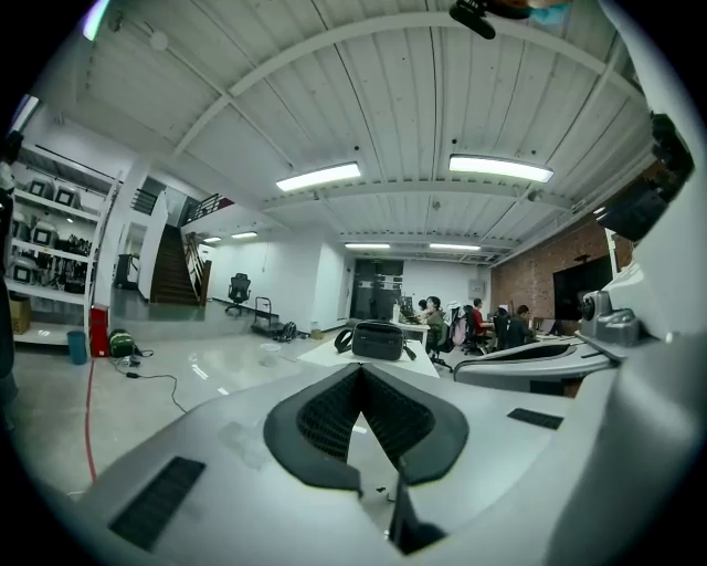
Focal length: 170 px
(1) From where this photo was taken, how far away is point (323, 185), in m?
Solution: It's 2.501 m away.
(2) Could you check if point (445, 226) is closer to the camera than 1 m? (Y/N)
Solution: N
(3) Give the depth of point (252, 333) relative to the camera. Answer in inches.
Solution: Maybe 120.3 in.
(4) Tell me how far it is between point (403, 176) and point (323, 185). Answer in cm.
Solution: About 129.8 cm.
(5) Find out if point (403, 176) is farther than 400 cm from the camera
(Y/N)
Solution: N
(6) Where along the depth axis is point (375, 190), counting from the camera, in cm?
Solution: Estimated at 231.1 cm.
